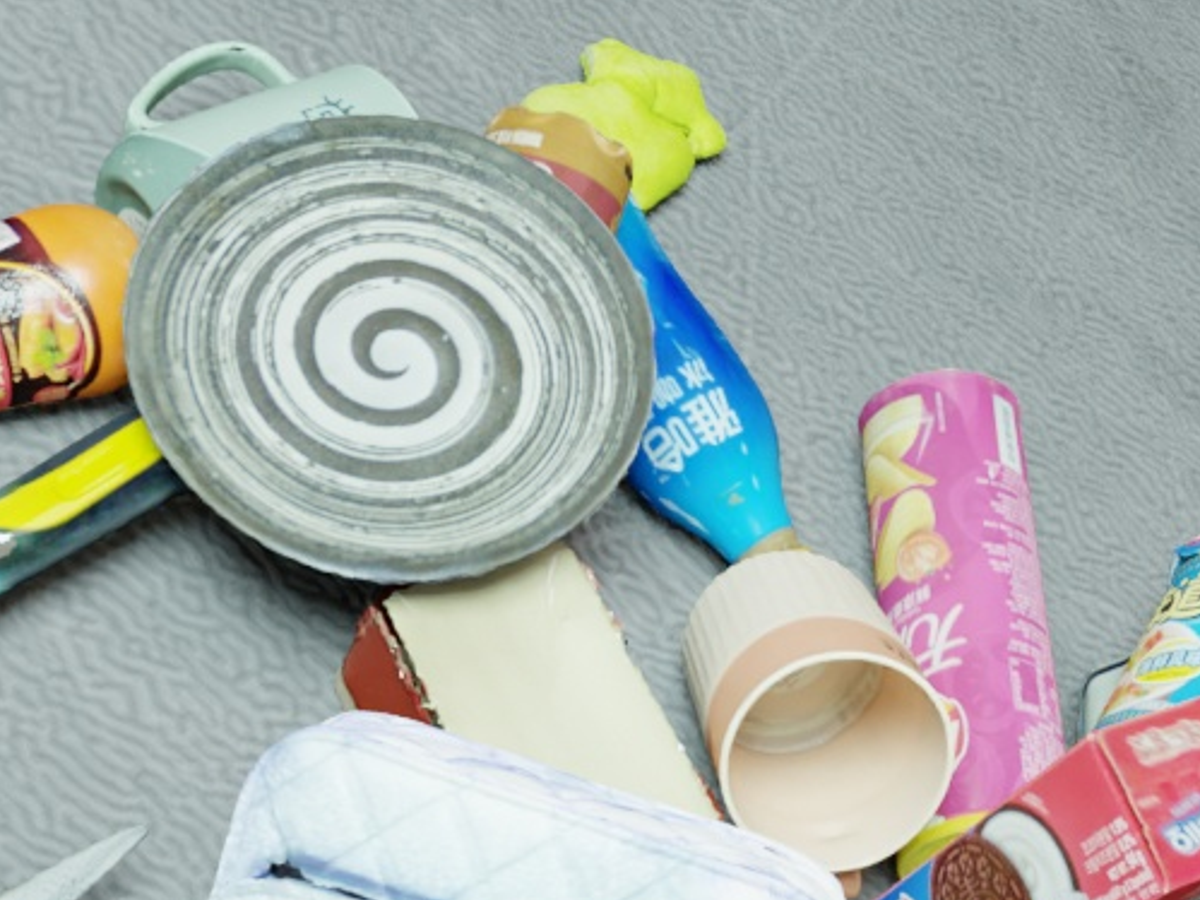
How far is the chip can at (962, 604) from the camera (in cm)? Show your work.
Edge pixels: (917, 373), (984, 817)
True size across the view ≈ 17.9 cm
Size in pixels = √((984 - 917)² + (817 - 373)²) = 449 px
Focal length ≈ 2210 px
Depth = focal length · true size / size in pixels = 2210 · 17.9 / 449 = 88.1 cm
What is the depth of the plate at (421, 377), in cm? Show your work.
Edge pixels: (129, 351), (653, 351)
True size across the view ≈ 17.9 cm
Size in pixels = 653 - 129 = 524 px
Depth = focal length · true size / size in pixels = 2210 · 17.9 / 524 = 75.5 cm
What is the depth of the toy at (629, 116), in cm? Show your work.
Edge pixels: (587, 46), (712, 158)
True size across the view ≈ 7.3 cm
Size in pixels = √((712 - 587)² + (158 - 46)²) = 168 px
Depth = focal length · true size / size in pixels = 2210 · 7.3 / 168 = 96.0 cm
